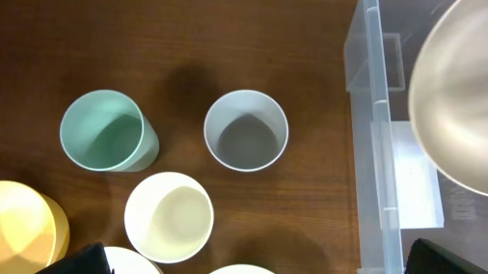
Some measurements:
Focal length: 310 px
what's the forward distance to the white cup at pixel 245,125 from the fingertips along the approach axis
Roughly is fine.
27 centimeters
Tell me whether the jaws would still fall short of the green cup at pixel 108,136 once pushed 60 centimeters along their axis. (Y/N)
N
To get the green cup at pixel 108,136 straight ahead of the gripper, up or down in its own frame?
Down
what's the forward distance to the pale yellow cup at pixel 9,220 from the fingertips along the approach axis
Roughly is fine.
20 centimeters
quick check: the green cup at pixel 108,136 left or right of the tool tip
Left
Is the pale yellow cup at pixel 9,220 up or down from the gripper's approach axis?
Down
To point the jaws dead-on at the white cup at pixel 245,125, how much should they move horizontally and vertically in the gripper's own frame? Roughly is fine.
2 centimeters to the left, 7 centimeters down
